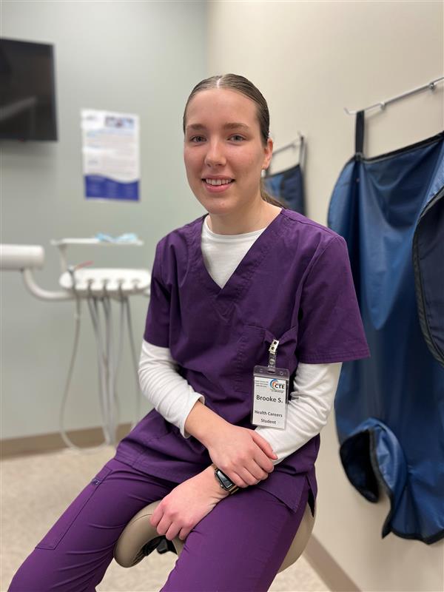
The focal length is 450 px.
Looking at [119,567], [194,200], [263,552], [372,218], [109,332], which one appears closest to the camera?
[263,552]

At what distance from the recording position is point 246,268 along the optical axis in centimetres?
85

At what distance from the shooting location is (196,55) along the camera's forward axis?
2.08m

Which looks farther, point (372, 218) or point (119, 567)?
point (119, 567)

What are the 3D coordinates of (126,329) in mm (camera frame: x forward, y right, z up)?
(2135, -456, -160)

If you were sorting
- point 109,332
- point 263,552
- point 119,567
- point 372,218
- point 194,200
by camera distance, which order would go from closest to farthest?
point 263,552
point 372,218
point 119,567
point 109,332
point 194,200

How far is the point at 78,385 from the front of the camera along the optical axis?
83.0 inches

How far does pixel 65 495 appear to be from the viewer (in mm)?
1819

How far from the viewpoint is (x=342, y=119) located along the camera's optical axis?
4.05 feet

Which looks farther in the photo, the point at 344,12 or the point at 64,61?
the point at 64,61

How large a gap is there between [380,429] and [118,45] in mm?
1869

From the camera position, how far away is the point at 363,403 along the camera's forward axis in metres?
1.16

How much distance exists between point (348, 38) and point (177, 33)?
113 centimetres

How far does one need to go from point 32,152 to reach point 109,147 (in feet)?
1.06

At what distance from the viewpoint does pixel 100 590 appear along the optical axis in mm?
1348

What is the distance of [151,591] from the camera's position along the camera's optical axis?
1361mm

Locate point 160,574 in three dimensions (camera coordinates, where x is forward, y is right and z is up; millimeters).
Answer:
(1426, -196, -885)

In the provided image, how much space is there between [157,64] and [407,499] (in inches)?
76.7

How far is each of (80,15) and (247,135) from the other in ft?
5.11

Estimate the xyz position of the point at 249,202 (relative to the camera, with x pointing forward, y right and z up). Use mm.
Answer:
(849, 51, 177)

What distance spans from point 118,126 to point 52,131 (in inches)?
11.3

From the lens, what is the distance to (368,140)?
3.72 ft

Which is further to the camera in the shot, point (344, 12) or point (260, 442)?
point (344, 12)
